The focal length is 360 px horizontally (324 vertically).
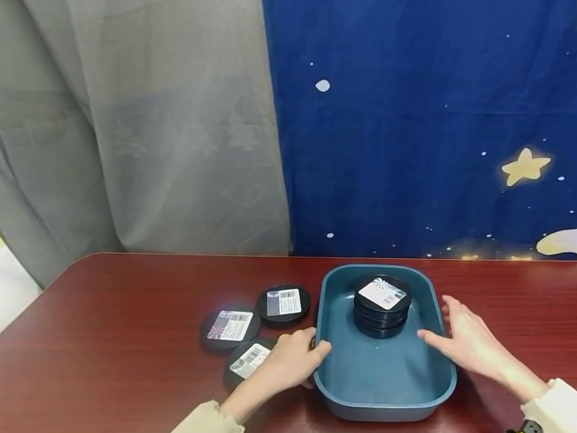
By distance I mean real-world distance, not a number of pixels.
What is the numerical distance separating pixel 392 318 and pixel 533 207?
0.333 m

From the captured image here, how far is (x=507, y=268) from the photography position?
1.984 ft

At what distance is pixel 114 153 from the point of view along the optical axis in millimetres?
603

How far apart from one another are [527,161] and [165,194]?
0.587 meters

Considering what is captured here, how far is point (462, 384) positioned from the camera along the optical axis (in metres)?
0.414

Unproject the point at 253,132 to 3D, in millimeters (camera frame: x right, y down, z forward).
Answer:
(-46, -131, 528)

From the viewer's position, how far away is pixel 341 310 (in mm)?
536

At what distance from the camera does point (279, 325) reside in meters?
0.511

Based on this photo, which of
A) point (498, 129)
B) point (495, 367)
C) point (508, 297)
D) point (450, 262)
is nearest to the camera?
point (495, 367)

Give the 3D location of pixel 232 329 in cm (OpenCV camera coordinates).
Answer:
(-7.4, 17.1, 50.4)

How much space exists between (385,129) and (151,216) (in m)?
0.431

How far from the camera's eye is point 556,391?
281mm

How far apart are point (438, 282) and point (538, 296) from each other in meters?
0.171

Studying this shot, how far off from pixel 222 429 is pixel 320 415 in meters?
0.136

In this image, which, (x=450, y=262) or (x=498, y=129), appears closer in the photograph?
(x=498, y=129)

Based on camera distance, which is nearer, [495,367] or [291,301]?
[495,367]

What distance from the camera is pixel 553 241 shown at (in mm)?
580

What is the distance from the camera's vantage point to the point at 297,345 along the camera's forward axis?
395 mm

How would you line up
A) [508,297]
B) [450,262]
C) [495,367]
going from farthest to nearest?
[450,262]
[508,297]
[495,367]

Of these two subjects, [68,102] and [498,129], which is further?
[68,102]

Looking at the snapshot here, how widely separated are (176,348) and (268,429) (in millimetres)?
184

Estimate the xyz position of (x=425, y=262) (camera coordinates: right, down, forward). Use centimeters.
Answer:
(25.5, 9.6, 63.4)

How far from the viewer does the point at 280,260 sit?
0.658 meters
